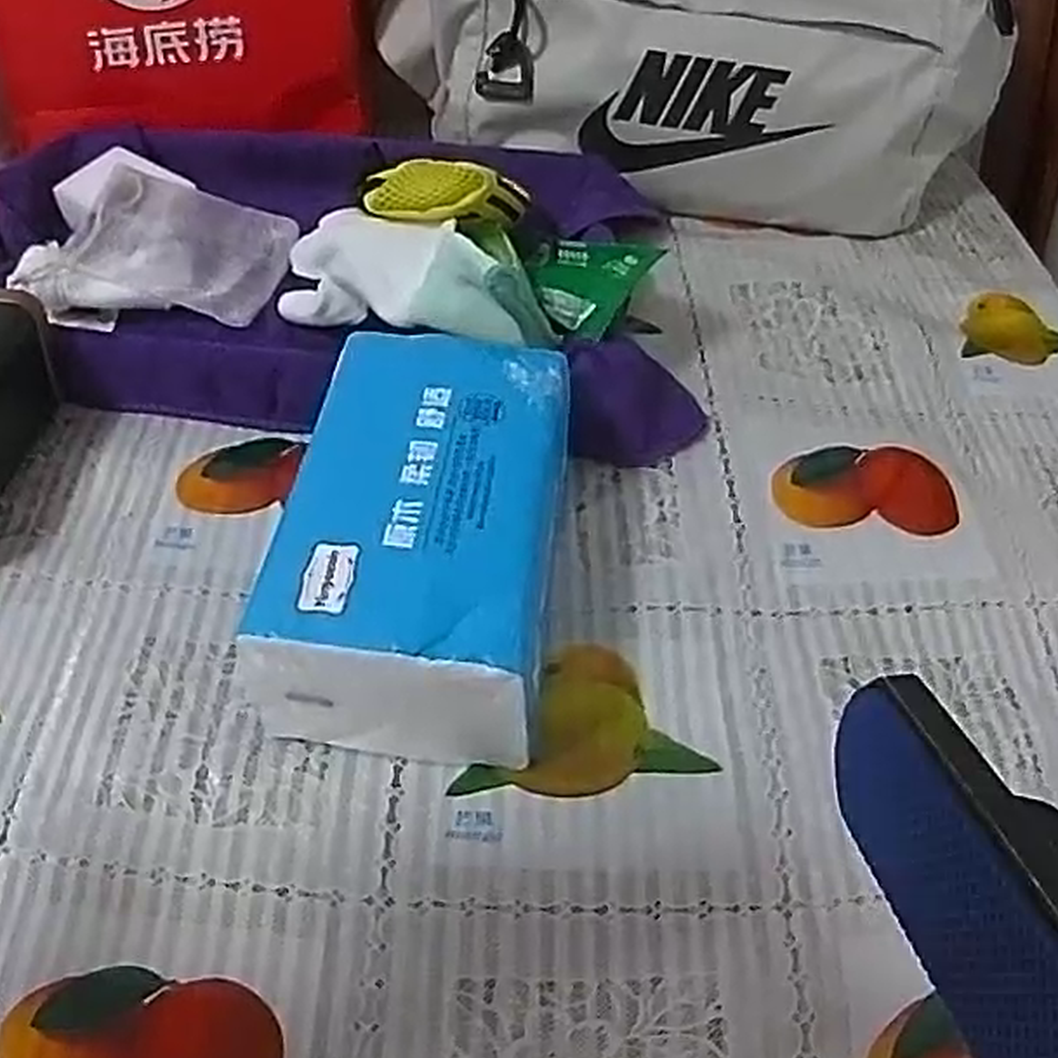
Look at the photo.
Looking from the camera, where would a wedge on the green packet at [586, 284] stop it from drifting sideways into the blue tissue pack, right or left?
left
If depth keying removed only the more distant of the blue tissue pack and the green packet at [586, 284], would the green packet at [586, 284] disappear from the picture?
yes
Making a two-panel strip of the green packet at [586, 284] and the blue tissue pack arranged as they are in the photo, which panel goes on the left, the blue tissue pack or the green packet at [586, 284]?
the blue tissue pack
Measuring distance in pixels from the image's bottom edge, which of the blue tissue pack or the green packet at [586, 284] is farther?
the green packet
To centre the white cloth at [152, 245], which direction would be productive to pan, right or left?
left
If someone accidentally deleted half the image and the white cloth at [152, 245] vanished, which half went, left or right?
left
